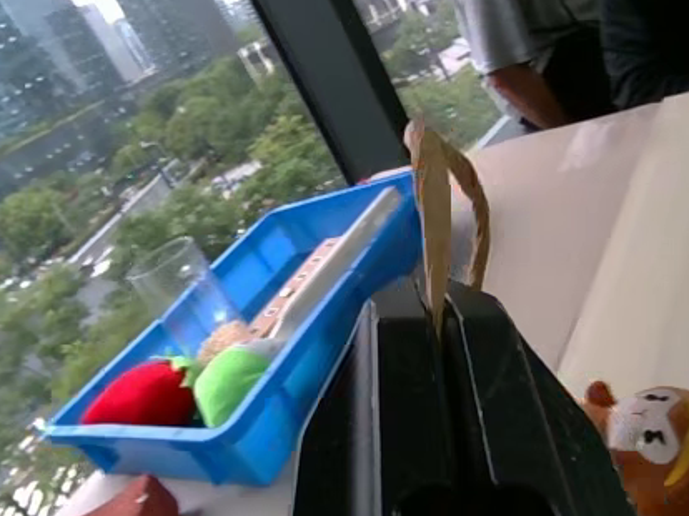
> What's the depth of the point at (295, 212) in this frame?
Approx. 28.7 in
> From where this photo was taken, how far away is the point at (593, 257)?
Approx. 18.5 in
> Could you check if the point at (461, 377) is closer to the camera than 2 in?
No
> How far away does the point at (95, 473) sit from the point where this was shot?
Approx. 21.3 in
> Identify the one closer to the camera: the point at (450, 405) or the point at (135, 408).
The point at (450, 405)
